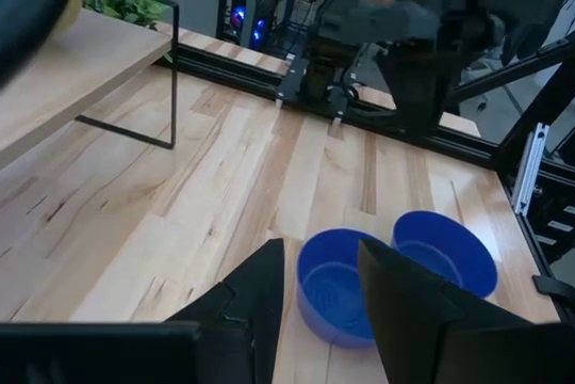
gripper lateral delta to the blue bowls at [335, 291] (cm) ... right 3.5
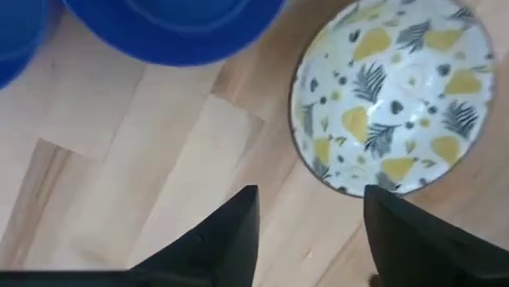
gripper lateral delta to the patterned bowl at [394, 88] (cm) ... right 6.8
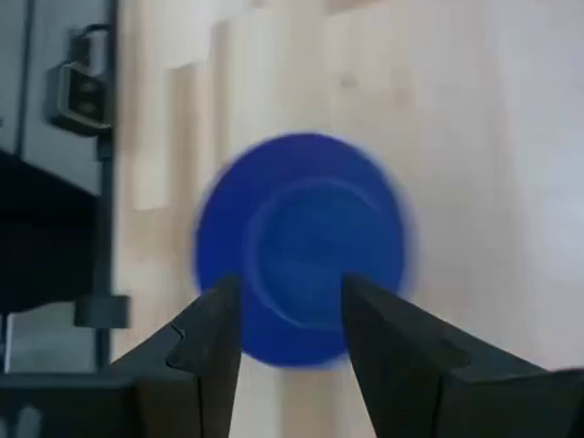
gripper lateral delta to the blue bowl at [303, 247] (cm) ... right 2.0
